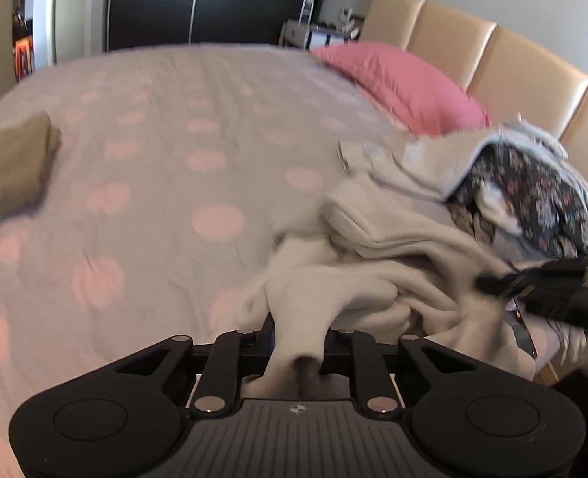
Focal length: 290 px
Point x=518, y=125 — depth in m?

About 0.506 meters from the camera.

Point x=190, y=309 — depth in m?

About 0.295 meters from the camera.

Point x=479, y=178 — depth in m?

About 0.527 meters from the camera.

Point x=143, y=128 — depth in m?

About 0.541 meters from the camera.

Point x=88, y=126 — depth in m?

About 0.521 meters from the camera.

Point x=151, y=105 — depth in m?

About 0.625 meters from the camera.

